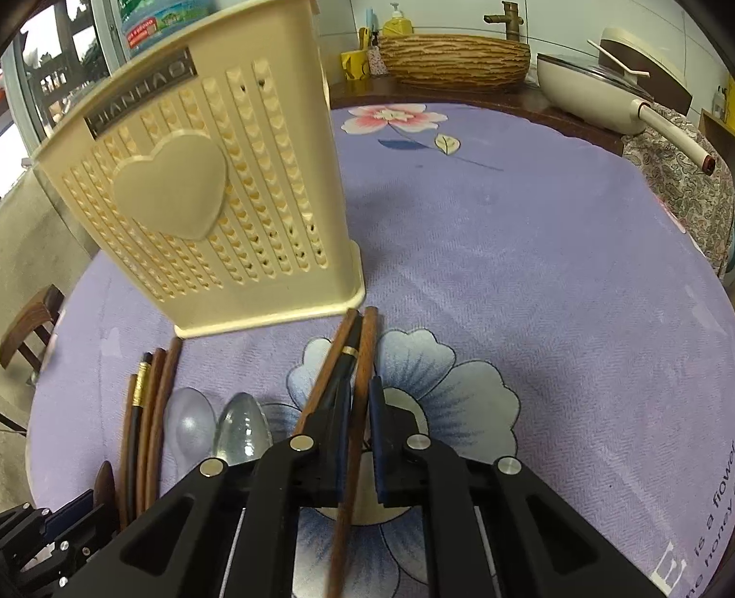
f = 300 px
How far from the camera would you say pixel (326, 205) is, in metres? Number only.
0.115
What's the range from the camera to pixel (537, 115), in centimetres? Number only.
41.2
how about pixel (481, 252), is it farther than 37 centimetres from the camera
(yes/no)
no
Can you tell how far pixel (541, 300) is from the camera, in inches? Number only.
5.9
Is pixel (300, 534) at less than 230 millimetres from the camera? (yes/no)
yes
